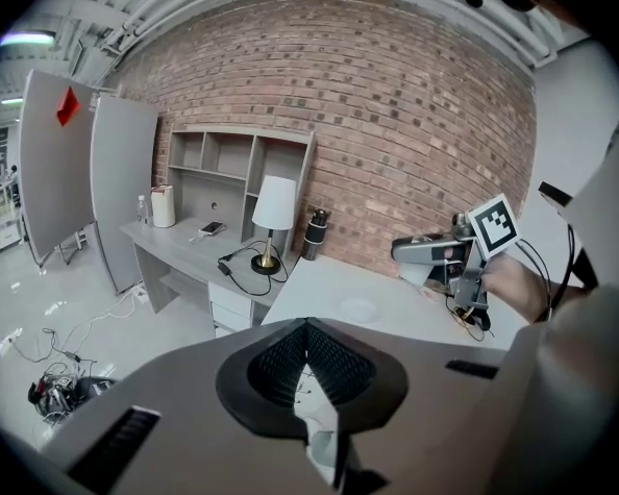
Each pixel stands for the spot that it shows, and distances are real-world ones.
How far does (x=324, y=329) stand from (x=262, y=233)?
891 millimetres

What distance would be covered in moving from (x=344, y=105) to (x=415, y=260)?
0.813 metres

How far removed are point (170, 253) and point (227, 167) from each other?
0.573 meters

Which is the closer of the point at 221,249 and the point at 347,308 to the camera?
the point at 347,308

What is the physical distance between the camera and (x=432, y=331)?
0.527 metres

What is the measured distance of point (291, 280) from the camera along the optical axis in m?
0.617

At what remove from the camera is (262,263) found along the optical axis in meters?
0.655

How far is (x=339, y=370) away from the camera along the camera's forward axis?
6.8cm

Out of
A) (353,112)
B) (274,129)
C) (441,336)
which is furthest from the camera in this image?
(274,129)

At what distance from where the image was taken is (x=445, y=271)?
22.3 centimetres

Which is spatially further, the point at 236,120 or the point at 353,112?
the point at 236,120

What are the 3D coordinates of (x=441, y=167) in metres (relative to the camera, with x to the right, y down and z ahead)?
(0.669, -0.402, 0.610)

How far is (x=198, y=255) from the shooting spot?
60.4cm

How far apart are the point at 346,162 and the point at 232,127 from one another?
1.933 feet

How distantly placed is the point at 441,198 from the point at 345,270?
2.104ft

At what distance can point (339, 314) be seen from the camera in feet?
1.718

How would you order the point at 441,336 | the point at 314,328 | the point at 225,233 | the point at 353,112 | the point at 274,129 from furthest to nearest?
the point at 225,233
the point at 274,129
the point at 353,112
the point at 441,336
the point at 314,328

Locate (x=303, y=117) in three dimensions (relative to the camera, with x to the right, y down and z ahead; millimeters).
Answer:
(-26, -659, 657)

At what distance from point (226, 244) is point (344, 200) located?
647 millimetres

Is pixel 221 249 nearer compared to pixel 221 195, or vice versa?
pixel 221 249

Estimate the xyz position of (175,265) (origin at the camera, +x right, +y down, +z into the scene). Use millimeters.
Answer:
(-555, 77, 534)

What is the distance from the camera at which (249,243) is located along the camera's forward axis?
0.831 m

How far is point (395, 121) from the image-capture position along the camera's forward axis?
1.909 feet
